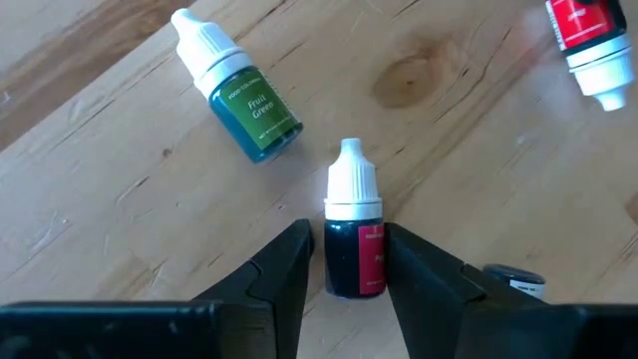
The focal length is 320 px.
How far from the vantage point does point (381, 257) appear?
9.2cm

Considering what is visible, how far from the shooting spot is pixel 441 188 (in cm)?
11.0

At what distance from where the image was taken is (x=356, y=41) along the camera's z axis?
0.103 metres

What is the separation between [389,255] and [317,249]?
2.3cm

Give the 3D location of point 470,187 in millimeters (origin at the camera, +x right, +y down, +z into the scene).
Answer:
(52, 2, 111)

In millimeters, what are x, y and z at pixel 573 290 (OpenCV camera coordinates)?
(95, 41, 119)

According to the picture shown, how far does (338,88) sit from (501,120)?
59 millimetres

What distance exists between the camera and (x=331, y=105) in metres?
0.103

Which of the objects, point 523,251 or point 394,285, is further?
point 523,251

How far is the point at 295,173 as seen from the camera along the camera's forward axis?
10.2 centimetres

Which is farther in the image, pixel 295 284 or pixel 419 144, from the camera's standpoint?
pixel 419 144

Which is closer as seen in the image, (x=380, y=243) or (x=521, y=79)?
(x=380, y=243)

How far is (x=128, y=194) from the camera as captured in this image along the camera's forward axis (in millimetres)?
94

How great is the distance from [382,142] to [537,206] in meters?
0.063

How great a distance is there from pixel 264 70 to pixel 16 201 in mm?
80

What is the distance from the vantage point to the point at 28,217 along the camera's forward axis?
3.55 inches

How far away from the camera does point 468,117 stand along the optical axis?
0.362 feet

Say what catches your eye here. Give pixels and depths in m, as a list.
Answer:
- dark food coloring bottle (354,244): 0.089 m
- red bottle (588,41): 0.110 m
- green bottle (244,100): 0.084 m
